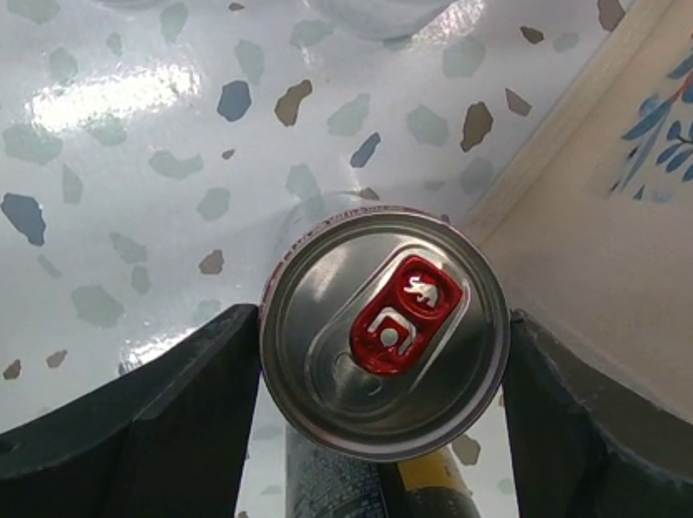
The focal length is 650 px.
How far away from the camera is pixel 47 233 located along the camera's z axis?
0.257 metres

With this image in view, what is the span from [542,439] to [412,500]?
2.96 inches

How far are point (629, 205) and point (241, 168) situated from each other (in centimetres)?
14.4

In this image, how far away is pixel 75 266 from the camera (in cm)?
26.0

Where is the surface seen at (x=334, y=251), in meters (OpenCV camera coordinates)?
(-0.002, -0.002, 0.135)

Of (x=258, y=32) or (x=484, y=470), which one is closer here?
(x=258, y=32)

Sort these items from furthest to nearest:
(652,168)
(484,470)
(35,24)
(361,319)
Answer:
1. (484,470)
2. (35,24)
3. (652,168)
4. (361,319)

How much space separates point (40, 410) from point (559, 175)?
227 millimetres

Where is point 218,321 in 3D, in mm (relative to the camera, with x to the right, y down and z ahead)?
(-25, 12, 135)

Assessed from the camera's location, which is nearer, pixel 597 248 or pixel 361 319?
pixel 361 319

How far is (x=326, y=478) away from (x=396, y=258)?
3.21 inches

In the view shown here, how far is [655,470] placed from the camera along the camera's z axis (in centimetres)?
5.9

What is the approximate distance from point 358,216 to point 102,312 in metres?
0.163

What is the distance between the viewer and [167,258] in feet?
0.859

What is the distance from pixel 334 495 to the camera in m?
0.177

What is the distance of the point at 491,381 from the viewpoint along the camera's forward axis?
13.2 centimetres

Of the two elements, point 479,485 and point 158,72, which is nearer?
point 158,72

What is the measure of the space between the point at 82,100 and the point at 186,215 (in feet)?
0.186

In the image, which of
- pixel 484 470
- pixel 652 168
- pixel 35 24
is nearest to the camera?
pixel 652 168

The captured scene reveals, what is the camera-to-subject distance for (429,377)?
13.2cm

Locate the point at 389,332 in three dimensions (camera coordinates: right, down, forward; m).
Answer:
(0.009, 0.015, 0.132)

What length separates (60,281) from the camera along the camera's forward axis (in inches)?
10.29

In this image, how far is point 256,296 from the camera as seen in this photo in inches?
10.52
